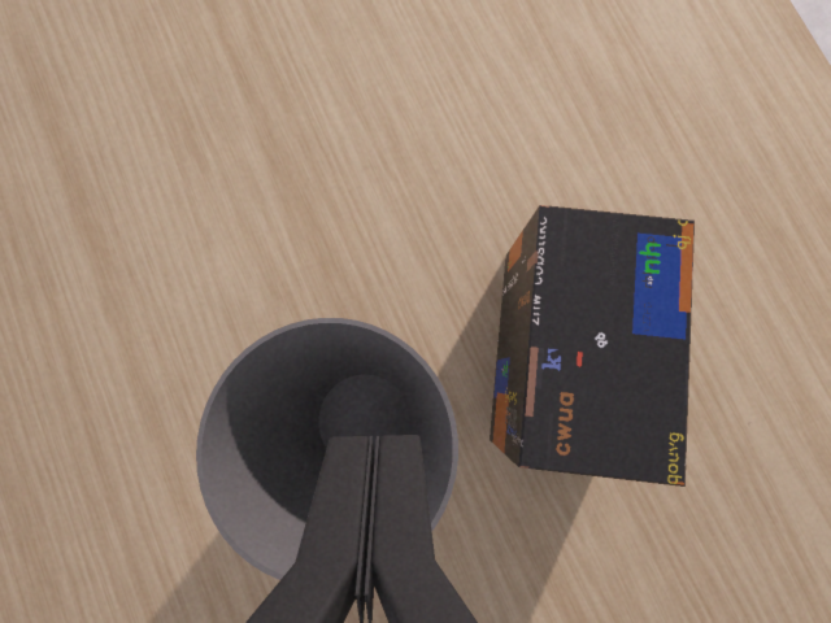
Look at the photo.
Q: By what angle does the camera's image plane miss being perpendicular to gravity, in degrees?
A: 8 deg
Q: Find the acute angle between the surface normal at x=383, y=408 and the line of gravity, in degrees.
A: 0 deg
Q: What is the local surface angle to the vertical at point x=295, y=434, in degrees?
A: 10 deg
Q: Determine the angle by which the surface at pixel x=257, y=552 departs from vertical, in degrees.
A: 7 deg
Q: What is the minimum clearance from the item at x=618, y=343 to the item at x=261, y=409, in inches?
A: 1.1in
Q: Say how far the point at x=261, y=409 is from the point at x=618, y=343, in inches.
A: 5.6in
